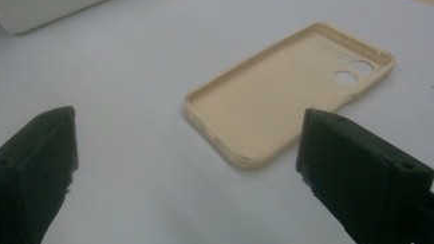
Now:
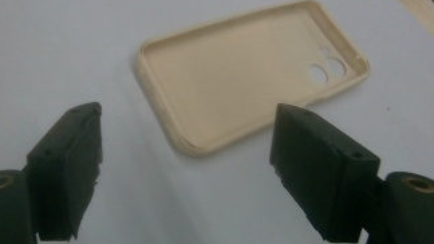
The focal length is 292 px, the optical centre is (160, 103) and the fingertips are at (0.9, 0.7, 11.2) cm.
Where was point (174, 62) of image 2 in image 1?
[215, 102]
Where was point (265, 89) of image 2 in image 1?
[299, 102]
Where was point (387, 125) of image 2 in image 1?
out of view
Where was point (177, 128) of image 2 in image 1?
[230, 148]
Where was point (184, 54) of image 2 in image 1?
[221, 94]
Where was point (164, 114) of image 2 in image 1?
[217, 142]
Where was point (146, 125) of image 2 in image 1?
[206, 155]
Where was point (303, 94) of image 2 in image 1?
[336, 97]
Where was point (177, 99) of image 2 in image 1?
[225, 129]
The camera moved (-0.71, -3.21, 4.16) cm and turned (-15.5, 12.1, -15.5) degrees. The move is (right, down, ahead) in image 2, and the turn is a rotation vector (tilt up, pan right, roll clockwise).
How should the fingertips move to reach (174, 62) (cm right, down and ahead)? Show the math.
Same point in image 1: (215, 102)
Lens distortion: small
With the camera's turn undone = (215, 102) rotated by (15.5, -12.1, 15.5) degrees = (163, 29)
Parallax in y = 29 - 62 = -33 px
Pixels from centre = 29 - 103 = -74 px
Depth = (focal length · move down - pixels from centre · move ahead) / parallax = (292 · (-3.21) - (-74) · 4.16) / (-33) = (-937.32 - (-307.84)) / (-33) = -629.48 / (-33) = 19.1 cm
Right of the camera = (x - centre x) · depth / focal length = (174 - 160) · 19.1 / 292 = 0.9 cm
Down from the camera = (y - centre y) · depth / focal length = (62 - 103) · 19.1 / 292 = -2.7 cm
From the fingertips = (right, down, depth) - fingertips = (0.9, -2.7, 19.1) - (0.9, 0.7, 11.2) = (0.0, -3.4, 7.9) cm
Is that point where the fingertips would close? no
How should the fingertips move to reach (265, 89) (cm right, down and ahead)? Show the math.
Same point in image 1: (299, 102)
Lens distortion: small
With the camera's turn undone = (299, 102) rotated by (15.5, -12.1, 15.5) degrees = (238, 53)
Parallax in y = 53 - 89 = -36 px
Pixels from centre = 53 - 103 = -50 px
Depth = (focal length · move down - pixels from centre · move ahead) / parallax = (292 · (-3.21) - (-50) · 4.16) / (-36) = (-937.32 - (-208)) / (-36) = -729.32 / (-36) = 20.3 cm
Right of the camera = (x - centre x) · depth / focal length = (265 - 160) · 20.3 / 292 = 7.3 cm
Down from the camera = (y - centre y) · depth / focal length = (89 - 103) · 20.3 / 292 = -1.0 cm
From the fingertips = (right, down, depth) - fingertips = (7.3, -1.0, 20.3) - (0.9, 0.7, 11.2) = (6.4, -1.7, 9.1) cm
Is that point where the fingertips would close? no
